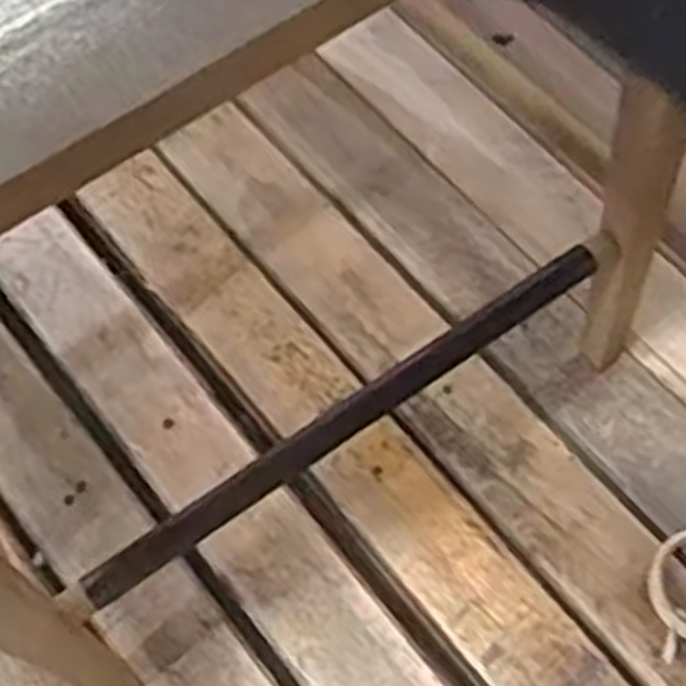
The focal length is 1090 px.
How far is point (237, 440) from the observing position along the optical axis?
93.6cm

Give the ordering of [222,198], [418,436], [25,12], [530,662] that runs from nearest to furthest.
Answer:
[25,12]
[530,662]
[418,436]
[222,198]

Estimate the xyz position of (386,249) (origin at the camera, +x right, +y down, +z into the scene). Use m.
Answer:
(0.041, -0.088, 1.027)

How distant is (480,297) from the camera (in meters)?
1.004

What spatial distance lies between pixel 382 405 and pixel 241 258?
0.298m

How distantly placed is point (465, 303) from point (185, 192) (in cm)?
28.7

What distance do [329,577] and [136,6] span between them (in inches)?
24.56

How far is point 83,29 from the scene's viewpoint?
1.079ft

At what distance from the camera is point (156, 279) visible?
1024 mm

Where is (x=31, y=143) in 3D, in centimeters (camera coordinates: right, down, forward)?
(-9.8, -6.2, 34.9)

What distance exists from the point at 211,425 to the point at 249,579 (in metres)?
0.138

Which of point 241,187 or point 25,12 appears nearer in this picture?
point 25,12

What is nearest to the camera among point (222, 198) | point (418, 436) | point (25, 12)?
point (25, 12)

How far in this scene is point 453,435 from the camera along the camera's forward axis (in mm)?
932

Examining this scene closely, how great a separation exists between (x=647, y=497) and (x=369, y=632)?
10.11 inches

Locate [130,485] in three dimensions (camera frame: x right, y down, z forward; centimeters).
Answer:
(-18.4, 12.4, 95.3)

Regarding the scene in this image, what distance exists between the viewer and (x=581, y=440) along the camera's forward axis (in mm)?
923

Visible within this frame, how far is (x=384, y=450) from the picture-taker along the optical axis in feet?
3.062

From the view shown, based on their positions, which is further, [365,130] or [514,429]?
[365,130]

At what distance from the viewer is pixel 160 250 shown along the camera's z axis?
40.87 inches

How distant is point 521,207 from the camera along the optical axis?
103.3 centimetres

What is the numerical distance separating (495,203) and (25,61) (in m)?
0.761

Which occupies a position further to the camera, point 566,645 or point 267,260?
point 267,260
